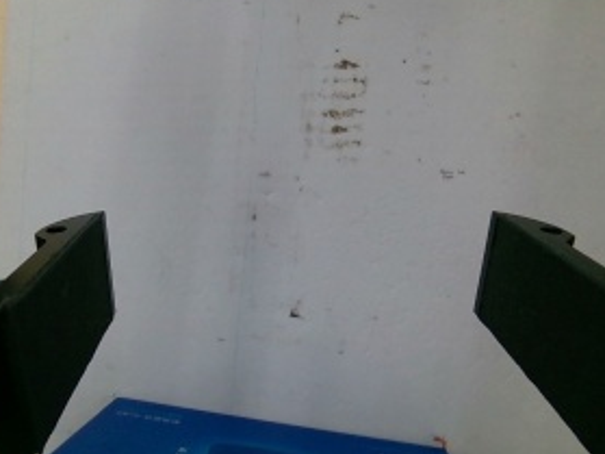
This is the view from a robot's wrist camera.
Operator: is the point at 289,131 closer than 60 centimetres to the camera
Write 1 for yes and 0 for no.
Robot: 1
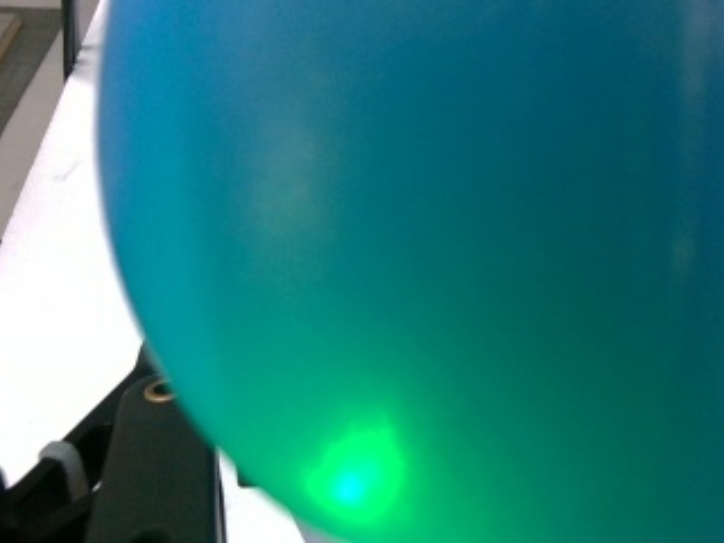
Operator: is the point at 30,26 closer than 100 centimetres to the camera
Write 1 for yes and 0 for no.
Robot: 0
